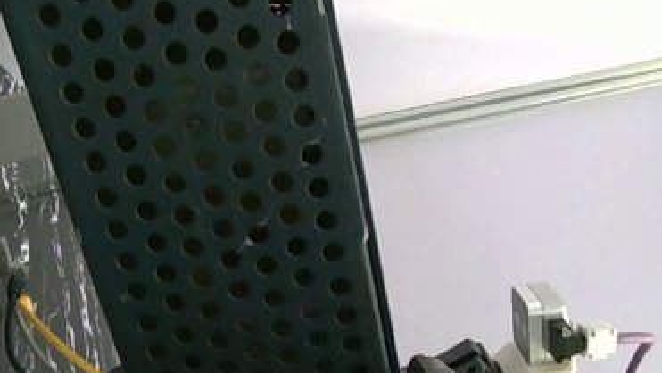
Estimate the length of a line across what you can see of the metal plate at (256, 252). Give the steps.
True span ~ 4.1 cm
Opposite edges: (95, 282), (369, 232)
Span in the image = sqrt((369 - 95)**2 + (282 - 232)**2) = 279 px
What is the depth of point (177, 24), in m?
0.090
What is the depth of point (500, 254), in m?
1.026
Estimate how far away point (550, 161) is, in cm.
104.8
